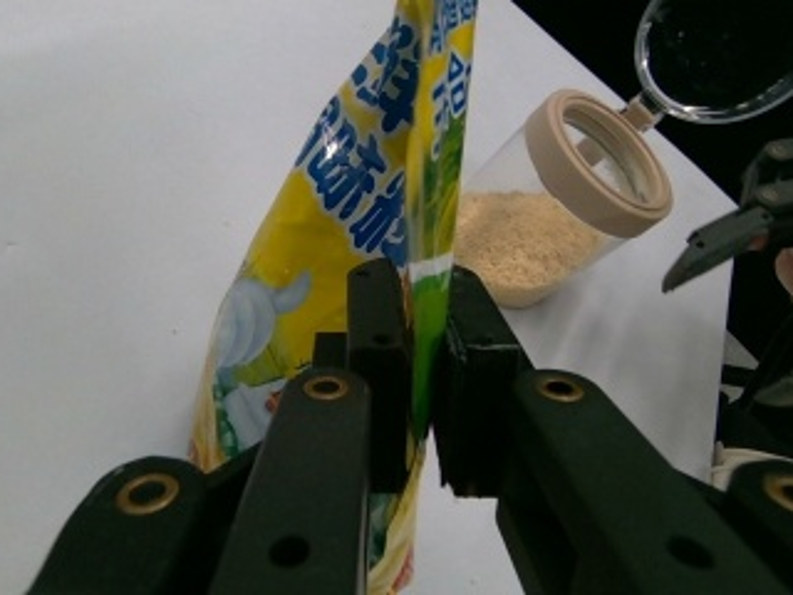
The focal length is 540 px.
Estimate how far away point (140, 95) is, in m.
0.261
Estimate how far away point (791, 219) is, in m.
0.209
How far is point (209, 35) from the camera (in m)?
0.305
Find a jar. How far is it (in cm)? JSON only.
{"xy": [568, 192], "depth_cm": 23.9}
